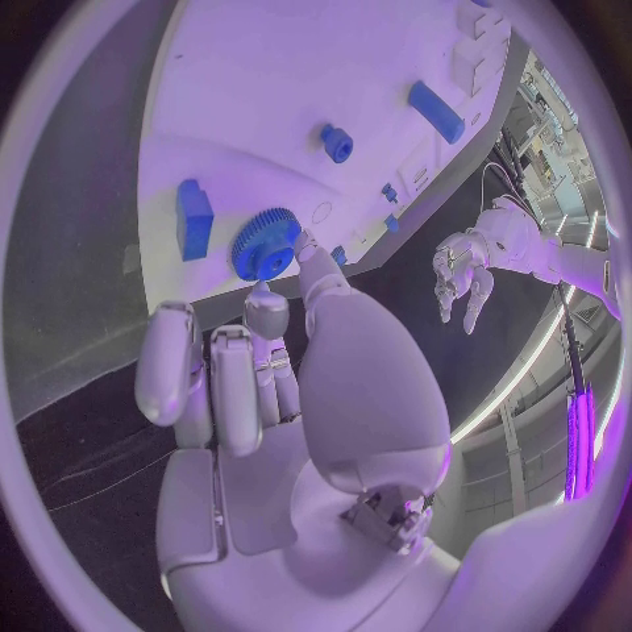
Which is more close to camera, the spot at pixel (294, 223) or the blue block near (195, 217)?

the blue block near (195, 217)

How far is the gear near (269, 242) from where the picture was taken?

approx. 12.2 centimeters

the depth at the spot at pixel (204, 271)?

approx. 12.3 centimeters

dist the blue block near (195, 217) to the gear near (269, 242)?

approx. 6.8 centimeters

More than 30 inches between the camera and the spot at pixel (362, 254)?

no

